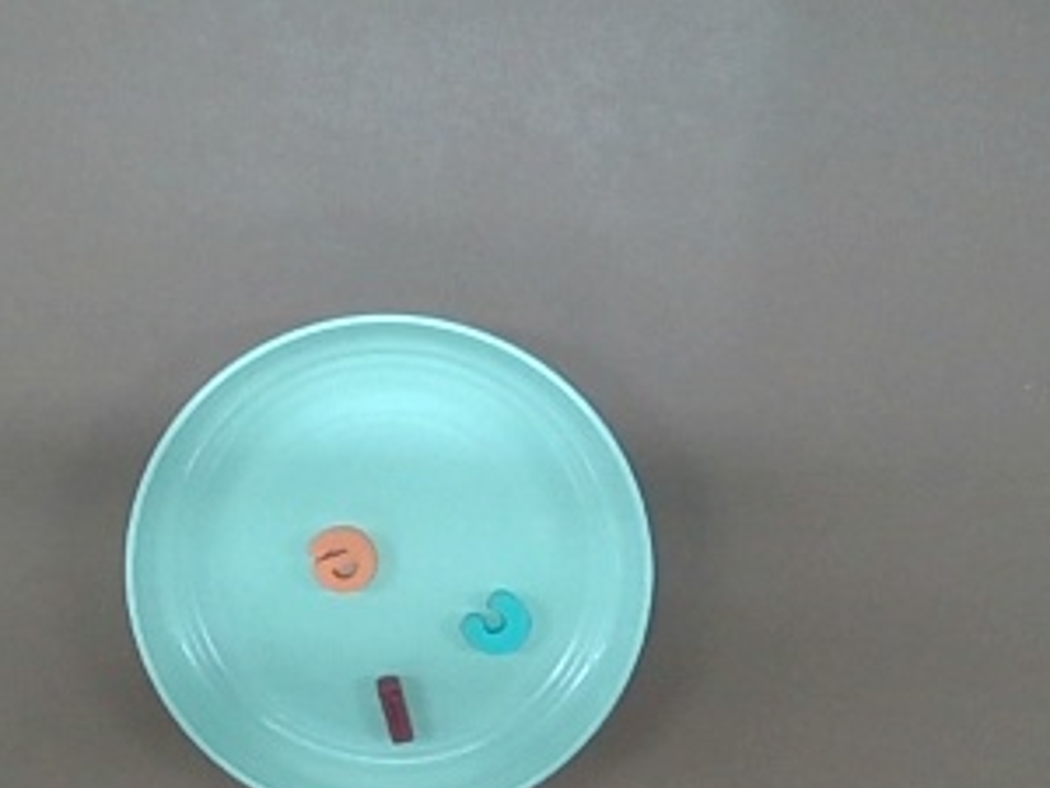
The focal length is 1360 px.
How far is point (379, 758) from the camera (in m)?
0.54
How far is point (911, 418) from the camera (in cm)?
51.6
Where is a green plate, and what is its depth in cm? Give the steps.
Location: (404, 429)
Edge pixels: (127, 570), (652, 570)
Size in pixels = 652 − 127 = 525 px
Physical size ≈ 19.7 cm
Depth = focal length × physical size / size in pixels = 1360 × 19.7 / 525 = 51.0 cm
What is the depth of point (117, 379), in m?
0.52
